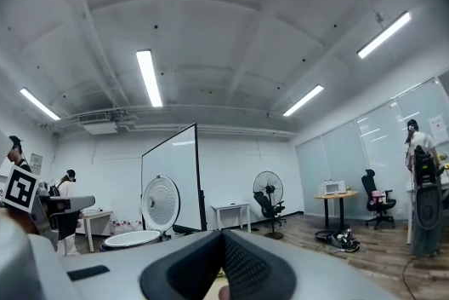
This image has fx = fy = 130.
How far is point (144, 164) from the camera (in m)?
1.577
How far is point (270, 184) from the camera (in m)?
2.573
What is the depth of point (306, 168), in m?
3.646
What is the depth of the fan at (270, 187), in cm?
279.1
